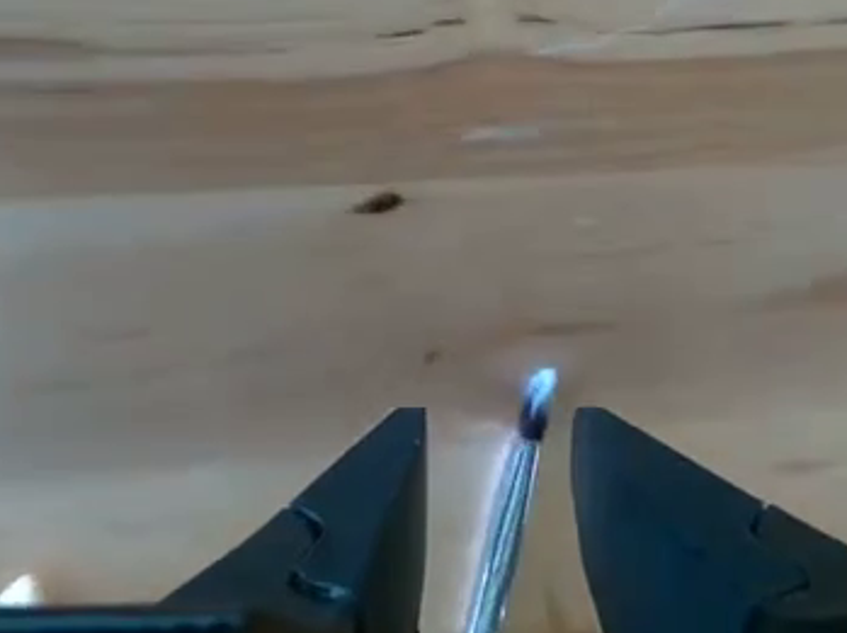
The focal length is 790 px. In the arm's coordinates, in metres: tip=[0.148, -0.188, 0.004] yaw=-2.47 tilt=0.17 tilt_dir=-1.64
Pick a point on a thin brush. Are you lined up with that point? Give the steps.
Thin brush: pixel (515, 481)
Going straight down, the gripper lands at: (488, 389)
Error right in the image ≈ 0.005 m
Error up in the image ≈ -0.017 m
Image right, in the arm's axes = (cos(yaw), sin(yaw)) = (cos(-2.47), sin(-2.47)) = (-0.783, -0.622)
Image up, in the arm's axes = (-sin(yaw), cos(yaw)) = (0.622, -0.783)
Move = error right * image right + error up * image up = 0.005 * (-0.783, -0.622) + (-0.017) * (0.622, -0.783) = (-0.014, 0.010) m
New position = tip + move = (0.148, -0.188) + (-0.014, 0.010) = (0.134, -0.178) m
Length of the move = sqrt((-0.014)^2 + 0.010^2) = 0.017 m
Lined up (within 0.02 m)? 0.017 < 0.02, so yes
